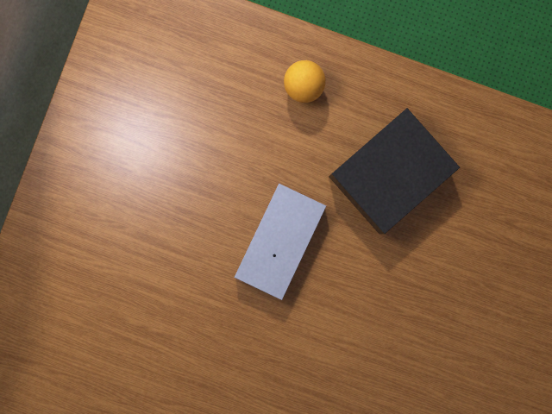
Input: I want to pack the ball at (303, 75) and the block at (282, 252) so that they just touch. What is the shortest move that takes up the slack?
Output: ~0.135 m.
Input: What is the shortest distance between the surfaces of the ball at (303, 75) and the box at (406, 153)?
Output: ~0.106 m.
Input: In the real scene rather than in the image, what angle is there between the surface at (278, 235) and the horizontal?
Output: ~0°.
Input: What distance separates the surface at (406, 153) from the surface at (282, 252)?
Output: ~0.248 m.
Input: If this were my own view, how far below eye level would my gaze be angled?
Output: ~88°.
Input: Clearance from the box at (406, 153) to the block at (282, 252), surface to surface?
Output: ~0.037 m.
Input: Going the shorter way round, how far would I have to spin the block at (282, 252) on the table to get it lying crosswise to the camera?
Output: ~65°.
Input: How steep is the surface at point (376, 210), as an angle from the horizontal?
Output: ~0°.
